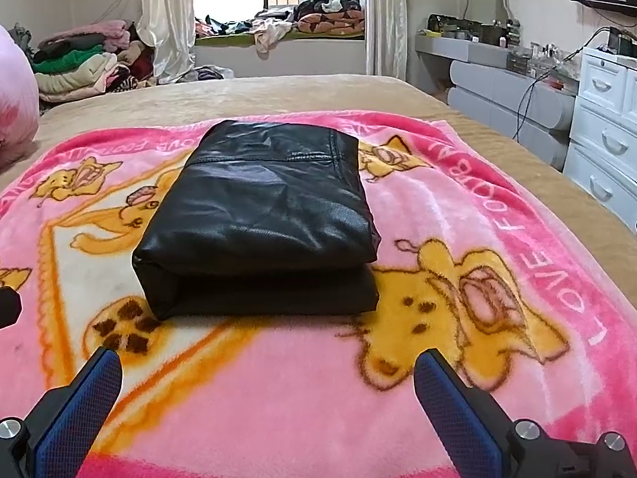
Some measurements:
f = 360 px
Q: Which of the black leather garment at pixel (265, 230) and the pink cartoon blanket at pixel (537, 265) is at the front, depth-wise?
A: the black leather garment
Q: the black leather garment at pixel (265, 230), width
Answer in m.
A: 0.190m
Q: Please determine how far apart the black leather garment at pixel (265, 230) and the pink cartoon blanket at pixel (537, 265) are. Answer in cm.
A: 31.2cm
